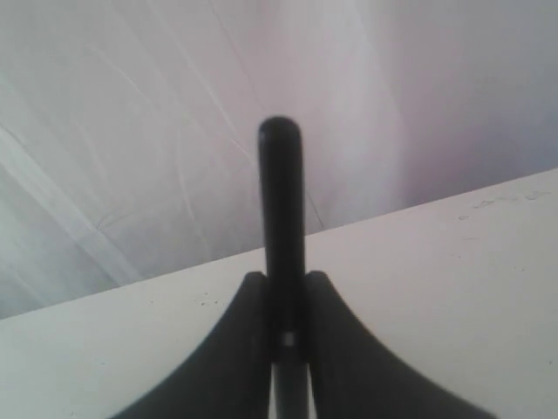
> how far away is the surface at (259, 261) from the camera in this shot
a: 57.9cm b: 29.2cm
a
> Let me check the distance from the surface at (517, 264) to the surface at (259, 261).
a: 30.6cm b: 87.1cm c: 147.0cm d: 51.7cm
a
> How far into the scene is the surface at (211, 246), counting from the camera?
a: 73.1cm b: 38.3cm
a
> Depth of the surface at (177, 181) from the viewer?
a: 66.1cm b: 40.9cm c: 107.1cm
a
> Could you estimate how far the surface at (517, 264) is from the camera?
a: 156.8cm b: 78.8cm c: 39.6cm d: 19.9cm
c
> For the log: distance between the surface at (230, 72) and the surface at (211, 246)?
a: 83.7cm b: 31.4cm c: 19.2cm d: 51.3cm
b
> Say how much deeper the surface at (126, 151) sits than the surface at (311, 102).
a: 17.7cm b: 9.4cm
b
